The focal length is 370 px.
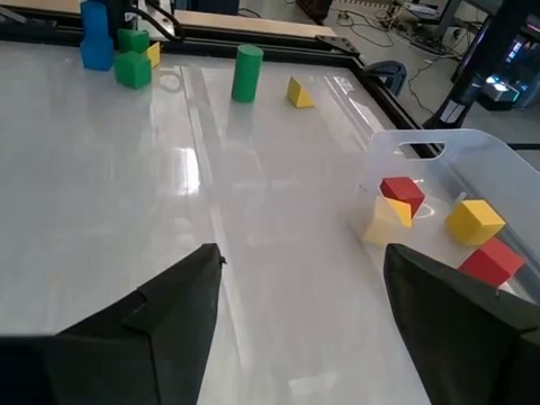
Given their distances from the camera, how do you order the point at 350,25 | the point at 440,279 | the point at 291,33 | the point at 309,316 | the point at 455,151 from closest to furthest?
the point at 440,279 → the point at 309,316 → the point at 455,151 → the point at 291,33 → the point at 350,25

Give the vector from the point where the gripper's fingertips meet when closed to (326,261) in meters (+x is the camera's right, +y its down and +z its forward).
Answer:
(0.038, 0.031, 0.197)

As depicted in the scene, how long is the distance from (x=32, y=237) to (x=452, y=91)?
2.360m

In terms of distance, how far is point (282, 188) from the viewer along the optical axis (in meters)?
0.361

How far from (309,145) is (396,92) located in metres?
0.244

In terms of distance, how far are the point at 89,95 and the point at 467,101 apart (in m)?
2.223

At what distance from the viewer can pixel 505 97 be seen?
8.986ft

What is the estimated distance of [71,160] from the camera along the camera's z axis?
0.332 meters

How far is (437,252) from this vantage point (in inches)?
13.19

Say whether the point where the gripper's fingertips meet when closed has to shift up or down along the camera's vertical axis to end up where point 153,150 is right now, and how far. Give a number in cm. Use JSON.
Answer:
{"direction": "up", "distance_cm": 7.1}

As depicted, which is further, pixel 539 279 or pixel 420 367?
pixel 539 279

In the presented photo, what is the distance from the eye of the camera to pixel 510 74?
274.7cm

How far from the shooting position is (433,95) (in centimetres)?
269.2

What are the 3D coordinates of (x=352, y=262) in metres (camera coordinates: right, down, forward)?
(0.070, 0.051, 0.311)

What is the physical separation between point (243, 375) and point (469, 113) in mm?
2904

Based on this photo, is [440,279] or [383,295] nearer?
[440,279]

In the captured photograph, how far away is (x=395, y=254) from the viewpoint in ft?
0.322

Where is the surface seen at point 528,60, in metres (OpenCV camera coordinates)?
(1.875, -1.034, 2.669)

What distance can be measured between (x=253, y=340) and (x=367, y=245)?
137 millimetres

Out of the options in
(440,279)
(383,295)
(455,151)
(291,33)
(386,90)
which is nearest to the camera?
(440,279)

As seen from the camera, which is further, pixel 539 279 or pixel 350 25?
pixel 350 25

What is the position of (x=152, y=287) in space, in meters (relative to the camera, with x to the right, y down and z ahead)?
(-0.024, 0.018, 0.075)

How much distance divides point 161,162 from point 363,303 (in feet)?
0.734

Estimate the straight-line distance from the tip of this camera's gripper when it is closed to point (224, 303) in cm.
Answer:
16.5

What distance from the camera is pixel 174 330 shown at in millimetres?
68

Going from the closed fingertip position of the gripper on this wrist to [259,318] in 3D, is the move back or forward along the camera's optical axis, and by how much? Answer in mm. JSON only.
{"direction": "forward", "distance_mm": 148}

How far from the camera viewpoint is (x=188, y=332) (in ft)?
0.250
